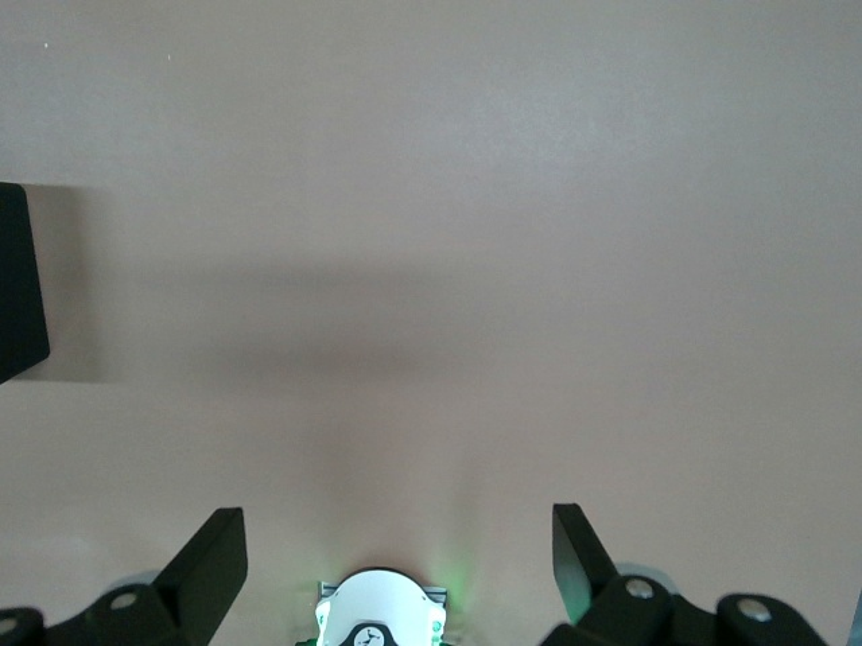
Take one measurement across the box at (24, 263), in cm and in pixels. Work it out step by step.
True span ≈ 21.7 cm
Edges: (24, 190), (24, 370)
Span in the image = 370 - 190 = 180 px
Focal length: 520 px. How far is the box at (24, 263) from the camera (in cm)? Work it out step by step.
Distance from the camera = focal length × true span / span in the image = 520 × 21.7 / 180 = 62.7 cm
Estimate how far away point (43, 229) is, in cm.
63.5
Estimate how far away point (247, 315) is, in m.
0.654
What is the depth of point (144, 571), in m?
0.759
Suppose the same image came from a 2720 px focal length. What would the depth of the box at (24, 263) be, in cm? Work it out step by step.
Distance from the camera = focal length × true span / span in the image = 2720 × 21.7 / 180 = 327.9 cm
